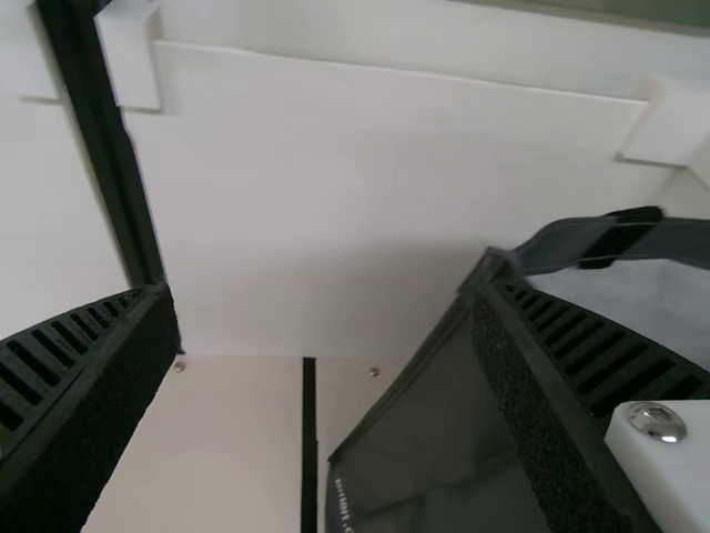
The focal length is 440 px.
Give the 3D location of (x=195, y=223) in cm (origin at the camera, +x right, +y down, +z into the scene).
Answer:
(-15.2, -4.0, 41.4)

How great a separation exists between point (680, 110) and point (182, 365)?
1.928 ft

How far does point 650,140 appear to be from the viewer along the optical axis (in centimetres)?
36.0

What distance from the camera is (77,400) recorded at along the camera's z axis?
72 millimetres

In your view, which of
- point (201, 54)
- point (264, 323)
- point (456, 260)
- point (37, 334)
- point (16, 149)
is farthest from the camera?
point (264, 323)

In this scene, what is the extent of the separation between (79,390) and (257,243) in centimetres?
37.0

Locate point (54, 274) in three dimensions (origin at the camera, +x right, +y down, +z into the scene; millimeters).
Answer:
(-317, 10, 455)

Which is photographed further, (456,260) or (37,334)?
(456,260)

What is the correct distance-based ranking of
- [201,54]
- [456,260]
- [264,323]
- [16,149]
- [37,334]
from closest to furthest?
[37,334]
[201,54]
[16,149]
[456,260]
[264,323]

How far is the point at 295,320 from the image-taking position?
53.9cm

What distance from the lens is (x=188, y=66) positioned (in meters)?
0.306

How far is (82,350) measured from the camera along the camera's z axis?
8.5 centimetres

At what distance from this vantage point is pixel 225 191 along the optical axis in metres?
0.388

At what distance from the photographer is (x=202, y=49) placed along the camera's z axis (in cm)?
29.9

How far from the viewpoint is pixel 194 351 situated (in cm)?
57.4

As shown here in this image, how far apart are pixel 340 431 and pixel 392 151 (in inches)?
13.72

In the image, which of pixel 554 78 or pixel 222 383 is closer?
pixel 554 78

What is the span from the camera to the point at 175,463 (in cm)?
48.4

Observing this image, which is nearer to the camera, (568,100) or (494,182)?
(568,100)

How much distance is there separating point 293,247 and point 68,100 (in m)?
0.221

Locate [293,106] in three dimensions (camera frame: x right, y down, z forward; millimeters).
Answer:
(-48, -122, 333)

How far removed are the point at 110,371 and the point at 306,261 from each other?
1.251 feet

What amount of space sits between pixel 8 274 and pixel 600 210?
0.609 m
